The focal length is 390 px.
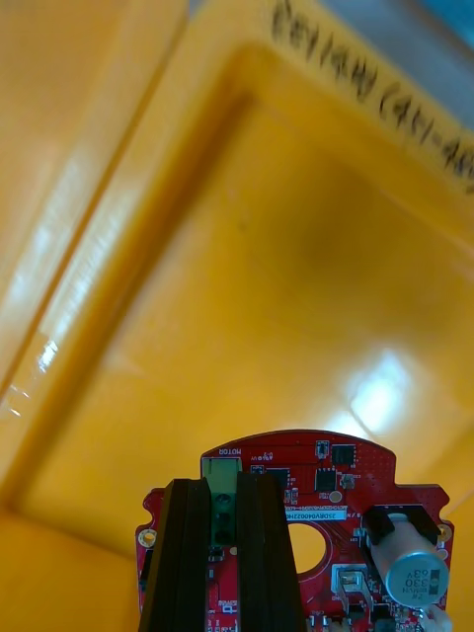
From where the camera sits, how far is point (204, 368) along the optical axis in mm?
223

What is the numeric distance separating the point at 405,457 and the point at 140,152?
0.788 feet

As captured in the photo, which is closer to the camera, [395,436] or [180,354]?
[180,354]

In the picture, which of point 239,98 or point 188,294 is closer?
point 239,98

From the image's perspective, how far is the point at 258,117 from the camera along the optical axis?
176mm

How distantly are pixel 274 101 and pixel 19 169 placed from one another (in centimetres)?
12.3

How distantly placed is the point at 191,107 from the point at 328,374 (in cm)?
16.3

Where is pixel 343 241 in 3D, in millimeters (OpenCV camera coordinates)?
(59, -33, 198)

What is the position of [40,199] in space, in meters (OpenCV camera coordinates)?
(-0.091, -0.052, 0.189)

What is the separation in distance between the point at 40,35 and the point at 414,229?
19.3cm

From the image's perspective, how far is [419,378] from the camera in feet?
0.746

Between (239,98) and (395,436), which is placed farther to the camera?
(395,436)

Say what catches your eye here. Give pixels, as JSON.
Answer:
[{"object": "round red circuit board", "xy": [331, 479]}]

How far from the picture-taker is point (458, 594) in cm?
25.7

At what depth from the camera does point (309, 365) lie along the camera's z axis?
223 mm

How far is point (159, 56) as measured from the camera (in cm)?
11.2

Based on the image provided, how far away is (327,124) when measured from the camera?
0.506ft

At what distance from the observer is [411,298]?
0.687 ft
